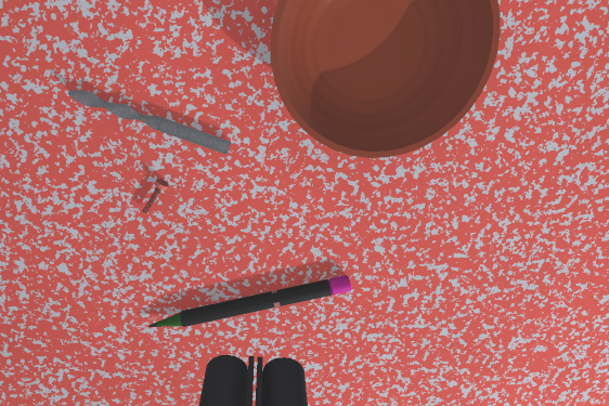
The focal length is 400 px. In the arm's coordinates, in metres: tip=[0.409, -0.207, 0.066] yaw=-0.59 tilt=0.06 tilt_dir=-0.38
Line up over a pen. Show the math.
Pen: pixel (257, 302)
Spot straight below the gripper: (251, 232)
Error right in the picture ≈ 0.005 m
Error up in the picture ≈ -0.040 m
Picture right, in the arm's axes = (cos(yaw), sin(yaw)) = (cos(-0.59), sin(-0.59)) = (0.831, -0.556)
Picture up, in the arm's axes = (-sin(yaw), cos(yaw)) = (0.556, 0.831)
Move = error right × picture right + error up × picture up = 0.005 × (0.831, -0.556) + (-0.040) × (0.556, 0.831) = (-0.018, -0.036) m
Goal = tip + move = (0.409, -0.207) + (-0.018, -0.036) = (0.391, -0.243) m
Distance to move = √((-0.018)² + (-0.036)²) = 0.040 m
Lined up before moving (within 0.02 m)? 0.040 ≥ 0.02, so no
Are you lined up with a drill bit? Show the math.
Drill bit: pixel (154, 121)
Spot straight below the gripper: (251, 232)
Error right in the picture ≈ -0.049 m
Error up in the picture ≈ 0.062 m
Picture right, in the arm's axes = (cos(yaw), sin(yaw)) = (cos(-0.59), sin(-0.59)) = (0.831, -0.556)
Picture up, in the arm's axes = (-sin(yaw), cos(yaw)) = (0.556, 0.831)
Move = error right × picture right + error up × picture up = -0.049 × (0.831, -0.556) + 0.062 × (0.556, 0.831) = (-0.006, 0.079) m
Goal = tip + move = (0.409, -0.207) + (-0.006, 0.079) = (0.403, -0.128) m
Distance to move = √((-0.006)² + 0.079²) = 0.079 m
Lined up (within 0.02 m)? 0.079 ≥ 0.02, so no
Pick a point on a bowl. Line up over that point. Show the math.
Bowl: pixel (385, 36)
Spot straight below the gripper: (251, 232)
Error right in the picture ≈ 0.060 m
Error up in the picture ≈ 0.106 m
Picture right, in the arm's axes = (cos(yaw), sin(yaw)) = (cos(-0.59), sin(-0.59)) = (0.831, -0.556)
Picture up, in the arm's axes = (-sin(yaw), cos(yaw)) = (0.556, 0.831)
Move = error right × picture right + error up × picture up = 0.060 × (0.831, -0.556) + 0.106 × (0.556, 0.831) = (0.109, 0.055) m
Goal = tip + move = (0.409, -0.207) + (0.109, 0.055) = (0.518, -0.152) m
Distance to move = √(0.109² + 0.055²) = 0.122 m
Lined up before moving (within 0.02 m)? 0.122 ≥ 0.02, so no
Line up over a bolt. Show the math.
Bolt: pixel (159, 186)
Spot straight below the gripper: (251, 232)
Error right in the picture ≈ -0.047 m
Error up in the picture ≈ 0.029 m
Picture right, in the arm's axes = (cos(yaw), sin(yaw)) = (cos(-0.59), sin(-0.59)) = (0.831, -0.556)
Picture up, in the arm's axes = (-sin(yaw), cos(yaw)) = (0.556, 0.831)
Move = error right × picture right + error up × picture up = -0.047 × (0.831, -0.556) + 0.029 × (0.556, 0.831) = (-0.023, 0.050) m
Goal = tip + move = (0.409, -0.207) + (-0.023, 0.050) = (0.386, -0.157) m
Distance to move = √((-0.023)² + 0.050²) = 0.055 m
Lined up before moving (within 0.02 m)? 0.055 ≥ 0.02, so no
